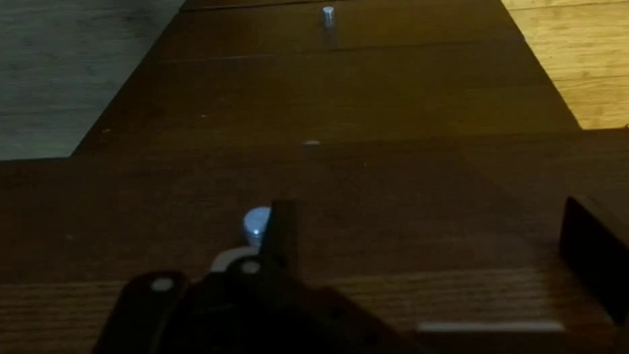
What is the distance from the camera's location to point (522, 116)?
33.7cm

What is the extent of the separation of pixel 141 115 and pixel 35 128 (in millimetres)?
764

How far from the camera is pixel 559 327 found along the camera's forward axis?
14.6 centimetres

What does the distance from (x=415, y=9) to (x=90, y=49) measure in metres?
0.647

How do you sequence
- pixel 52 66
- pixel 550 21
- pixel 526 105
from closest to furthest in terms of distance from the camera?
pixel 526 105, pixel 550 21, pixel 52 66

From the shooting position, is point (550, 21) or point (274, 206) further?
point (550, 21)

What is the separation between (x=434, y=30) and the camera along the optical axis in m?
0.465

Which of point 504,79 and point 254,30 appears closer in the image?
point 504,79

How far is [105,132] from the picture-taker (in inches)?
14.76

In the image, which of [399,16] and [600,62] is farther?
[600,62]

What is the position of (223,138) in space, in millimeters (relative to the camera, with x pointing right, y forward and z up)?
(-64, 353, 27)

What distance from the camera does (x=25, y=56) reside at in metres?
0.920

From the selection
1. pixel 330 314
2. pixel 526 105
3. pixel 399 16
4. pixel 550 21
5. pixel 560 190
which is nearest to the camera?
pixel 330 314

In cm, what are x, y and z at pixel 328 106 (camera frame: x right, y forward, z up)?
(1.1, 37.3, 5.4)

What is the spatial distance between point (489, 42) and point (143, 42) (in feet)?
2.160

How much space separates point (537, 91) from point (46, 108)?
93.7cm

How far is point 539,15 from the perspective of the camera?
78.4cm

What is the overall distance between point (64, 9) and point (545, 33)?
2.687 ft

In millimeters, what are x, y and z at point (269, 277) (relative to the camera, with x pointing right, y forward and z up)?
(-10, 113, -23)

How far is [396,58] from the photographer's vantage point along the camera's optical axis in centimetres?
42.7

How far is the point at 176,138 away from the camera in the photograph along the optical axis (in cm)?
35.9

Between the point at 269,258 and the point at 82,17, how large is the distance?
88.9 centimetres

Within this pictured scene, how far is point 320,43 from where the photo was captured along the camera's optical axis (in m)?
0.465
